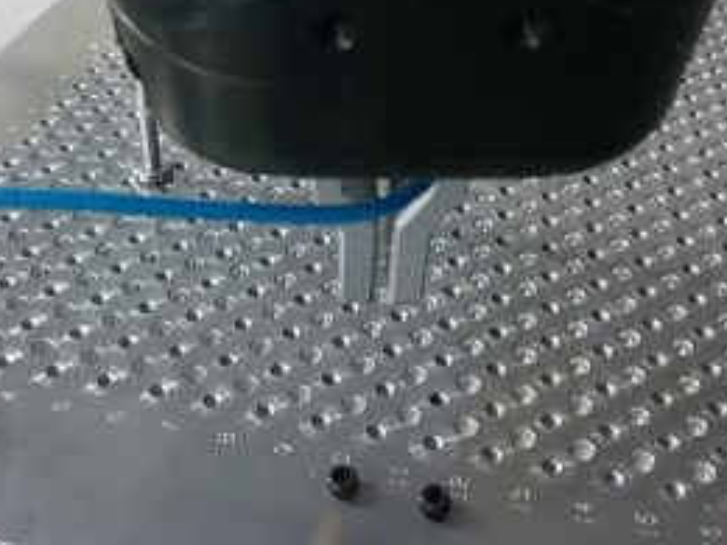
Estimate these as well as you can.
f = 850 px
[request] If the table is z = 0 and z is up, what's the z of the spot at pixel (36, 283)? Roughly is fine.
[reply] Its height is 0 inches.
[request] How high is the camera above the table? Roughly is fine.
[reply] It's 9 inches up.
